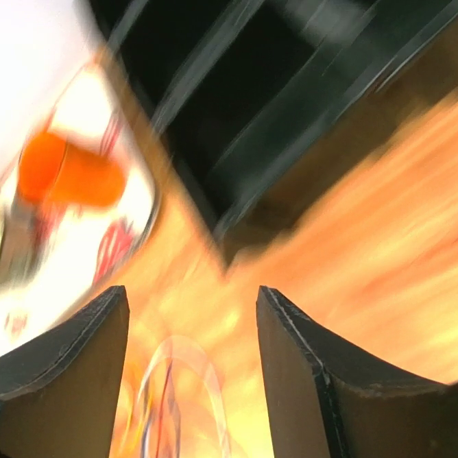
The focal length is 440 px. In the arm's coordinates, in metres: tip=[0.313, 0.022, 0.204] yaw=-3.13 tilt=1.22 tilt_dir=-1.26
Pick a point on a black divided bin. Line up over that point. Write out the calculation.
Black divided bin: at (281, 84)
Going straight down, the gripper lands at: (376, 321)
Gap right in the picture: about -0.053 m
Gap up in the picture: about 0.193 m
Picture right, in the arm's axes = (cos(yaw), sin(yaw)) = (cos(-3.13), sin(-3.13)) = (-1.000, -0.012)
Picture up, in the arm's axes = (-sin(yaw), cos(yaw)) = (0.012, -1.000)
Move = gap right * picture right + gap up * picture up = -0.053 * (-1.000, -0.012) + 0.193 * (0.012, -1.000) = (0.055, -0.192) m
Goal = tip + move = (0.313, 0.022) + (0.055, -0.192) = (0.368, -0.170) m
Length of the move = sqrt(0.055^2 + (-0.192)^2) = 0.200 m
Lined up to begin with (within 0.02 m)? 0.200 >= 0.02, so no
